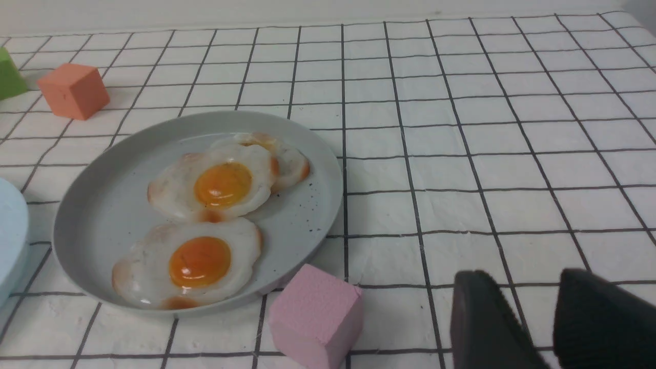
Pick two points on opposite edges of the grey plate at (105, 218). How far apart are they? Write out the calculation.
Actual size ≈ 18.3 cm
Edges: (53, 238), (342, 189)
Apparent size = √((342 - 53)² + (238 - 189)²) = 293 px
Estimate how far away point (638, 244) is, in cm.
28.5
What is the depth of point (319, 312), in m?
0.217
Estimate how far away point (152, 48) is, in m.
0.515
